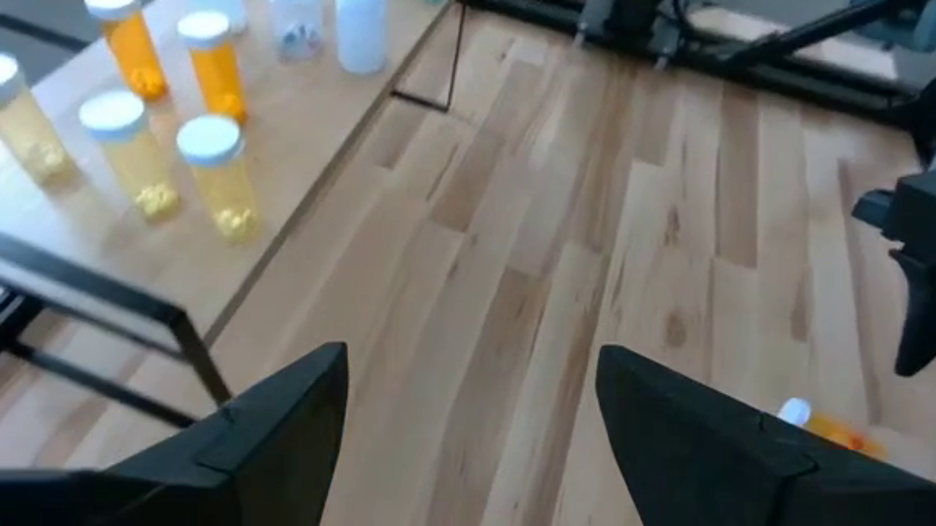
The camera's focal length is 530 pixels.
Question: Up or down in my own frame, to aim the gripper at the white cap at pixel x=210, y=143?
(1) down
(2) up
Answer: 2

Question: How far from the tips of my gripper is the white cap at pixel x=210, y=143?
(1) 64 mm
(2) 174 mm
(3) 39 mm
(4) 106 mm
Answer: 2

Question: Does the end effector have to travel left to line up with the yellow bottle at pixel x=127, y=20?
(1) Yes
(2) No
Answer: 1

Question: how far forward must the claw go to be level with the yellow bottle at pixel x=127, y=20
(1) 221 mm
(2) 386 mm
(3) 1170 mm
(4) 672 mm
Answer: 1

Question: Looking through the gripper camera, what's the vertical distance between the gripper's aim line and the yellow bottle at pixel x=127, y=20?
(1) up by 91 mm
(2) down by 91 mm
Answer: 1

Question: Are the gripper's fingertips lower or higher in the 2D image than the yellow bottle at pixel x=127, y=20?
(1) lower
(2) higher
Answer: 1

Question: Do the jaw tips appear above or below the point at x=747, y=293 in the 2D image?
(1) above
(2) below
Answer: 2

